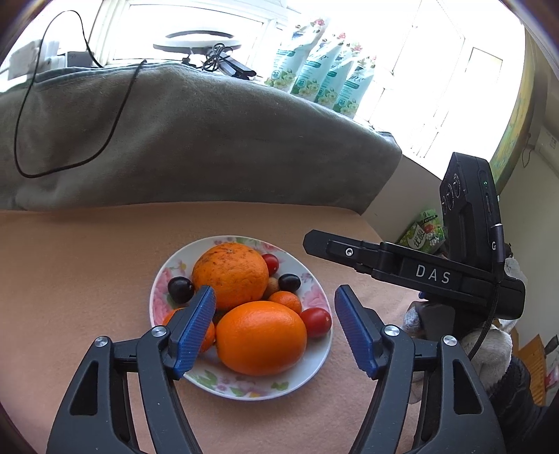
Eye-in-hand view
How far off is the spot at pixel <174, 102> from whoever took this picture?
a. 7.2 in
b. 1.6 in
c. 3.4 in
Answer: a
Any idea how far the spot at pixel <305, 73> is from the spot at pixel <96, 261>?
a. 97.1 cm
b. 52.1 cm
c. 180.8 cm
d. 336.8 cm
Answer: b
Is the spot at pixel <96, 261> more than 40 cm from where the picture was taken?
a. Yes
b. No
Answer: b
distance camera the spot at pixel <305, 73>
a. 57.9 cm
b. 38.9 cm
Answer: b
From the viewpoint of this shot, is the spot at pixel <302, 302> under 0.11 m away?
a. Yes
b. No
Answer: b
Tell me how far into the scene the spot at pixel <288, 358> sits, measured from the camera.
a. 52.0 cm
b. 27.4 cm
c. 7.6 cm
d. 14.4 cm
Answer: d
